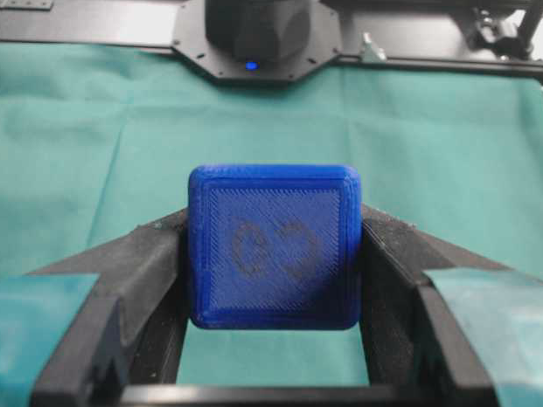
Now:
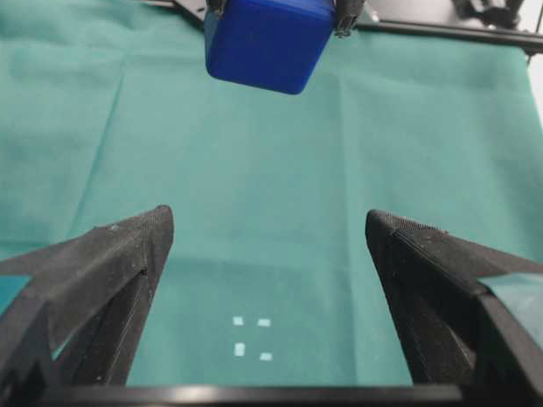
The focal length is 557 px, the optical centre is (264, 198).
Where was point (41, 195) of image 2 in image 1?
[37, 263]
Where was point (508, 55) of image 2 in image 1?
[524, 88]
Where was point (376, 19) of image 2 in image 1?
[383, 57]
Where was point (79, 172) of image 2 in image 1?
[76, 236]
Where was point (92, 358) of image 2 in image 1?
on the gripper
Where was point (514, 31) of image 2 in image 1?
[528, 61]
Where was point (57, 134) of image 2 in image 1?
[54, 195]
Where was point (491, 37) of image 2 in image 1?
[505, 70]
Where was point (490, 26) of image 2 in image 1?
[503, 58]
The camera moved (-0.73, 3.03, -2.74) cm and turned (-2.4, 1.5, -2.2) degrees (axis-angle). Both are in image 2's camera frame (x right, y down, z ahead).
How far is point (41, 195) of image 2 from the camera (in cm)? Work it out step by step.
In image 1: (37, 263)
Lens distortion: small
Corrected for the turn = (37, 263) rotated by (2.4, -1.5, 2.2) degrees = (19, 231)
Shift in y = 231 - 195 = 36 px
Pixels from centre = 231 - 198 = 33 px
Depth = (focal length · move down - pixels from centre · move ahead) / shift = (557 · 3.03 - 33 · (-2.74)) / 36 = (1687.71 - (-90.42)) / 36 = 1778.13 / 36 = 49.4 cm
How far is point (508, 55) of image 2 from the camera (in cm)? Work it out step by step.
In image 1: (524, 88)
Lens distortion: small
Corrected for the turn = (524, 88) rotated by (2.4, -1.5, 2.2) degrees = (513, 75)
Shift in y = 75 - 55 = 20 px
Pixels from centre = 75 - 198 = -123 px
Depth = (focal length · move down - pixels from centre · move ahead) / shift = (557 · 3.03 - (-123) · (-2.74)) / 20 = (1687.71 - 337.02) / 20 = 1350.69 / 20 = 67.5 cm
